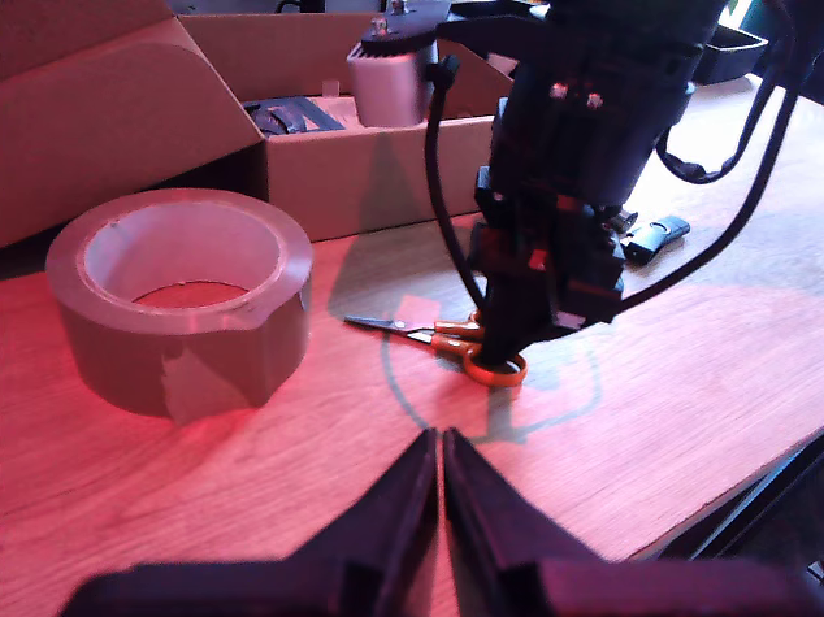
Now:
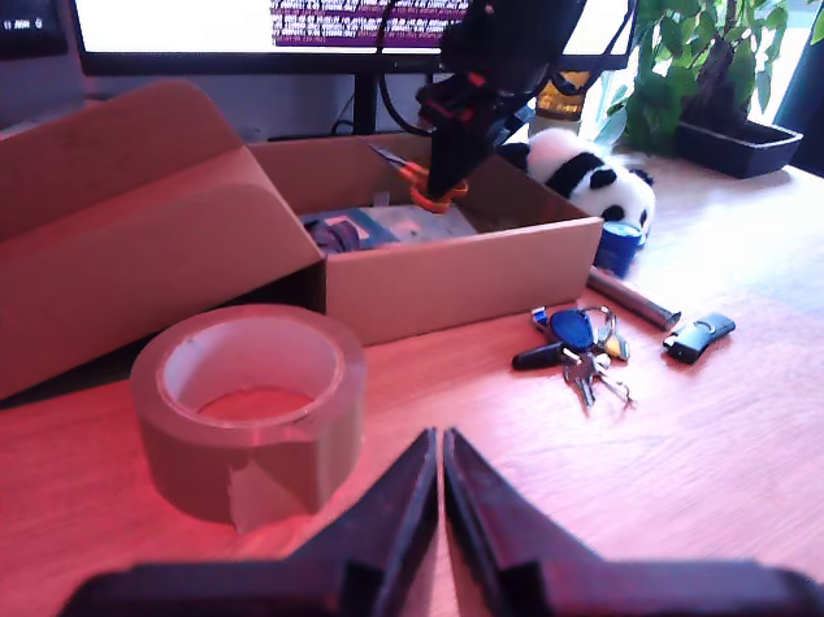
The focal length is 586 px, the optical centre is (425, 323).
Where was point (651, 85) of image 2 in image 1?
out of view
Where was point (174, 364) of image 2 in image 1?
[97, 248]
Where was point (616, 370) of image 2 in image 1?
hidden
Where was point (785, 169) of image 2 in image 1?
[747, 77]
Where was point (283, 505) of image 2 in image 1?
[224, 397]
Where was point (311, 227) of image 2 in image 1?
[252, 111]
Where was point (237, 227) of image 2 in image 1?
[162, 96]
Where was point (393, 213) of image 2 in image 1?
[343, 104]
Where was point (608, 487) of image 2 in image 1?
[558, 381]
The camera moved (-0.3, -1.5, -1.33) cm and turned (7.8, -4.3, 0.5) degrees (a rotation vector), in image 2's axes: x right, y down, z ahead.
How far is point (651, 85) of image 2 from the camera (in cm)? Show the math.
Same point in image 1: out of view, so can't triangulate
Estimated depth ≈ 74.0 cm
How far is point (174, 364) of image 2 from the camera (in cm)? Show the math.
Same point in image 1: (97, 248)
Lens distortion: small
With the camera's turn undone = (97, 248) rotated by (-7.8, 4.3, -0.5) degrees = (154, 332)
Disparity in y = 332 − 364 = -32 px
Pixels from centre = 332 − 323 = 9 px
Depth = (focal length × move down − pixels from centre × move ahead) ÷ disparity = (586 × (-1.5) − 9 × (-1.33)) ÷ (-32) = (-879 − (-11.97)) ÷ (-32) = -867.03 ÷ (-32) = 27.1 cm
